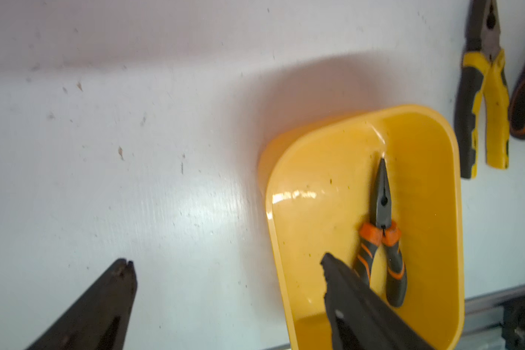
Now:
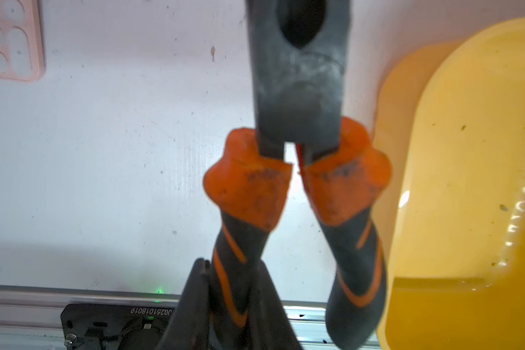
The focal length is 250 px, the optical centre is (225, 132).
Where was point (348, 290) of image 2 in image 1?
on the gripper
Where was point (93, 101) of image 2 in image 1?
[6, 216]
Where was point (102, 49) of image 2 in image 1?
[9, 166]
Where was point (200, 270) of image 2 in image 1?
on the gripper
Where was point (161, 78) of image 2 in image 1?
[74, 182]
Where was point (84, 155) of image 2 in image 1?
[2, 270]
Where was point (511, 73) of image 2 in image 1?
[360, 131]
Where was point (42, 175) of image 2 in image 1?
out of view
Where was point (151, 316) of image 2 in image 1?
out of view
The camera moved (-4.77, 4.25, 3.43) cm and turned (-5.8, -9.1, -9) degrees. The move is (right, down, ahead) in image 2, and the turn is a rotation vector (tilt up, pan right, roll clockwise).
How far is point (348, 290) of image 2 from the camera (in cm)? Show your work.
Same point in image 1: it moves with the camera, so can't triangulate
Depth by eye ≈ 8.5 cm
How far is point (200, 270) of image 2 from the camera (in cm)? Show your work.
Same point in image 1: it moves with the camera, so can't triangulate
Depth by eye ≈ 8.5 cm
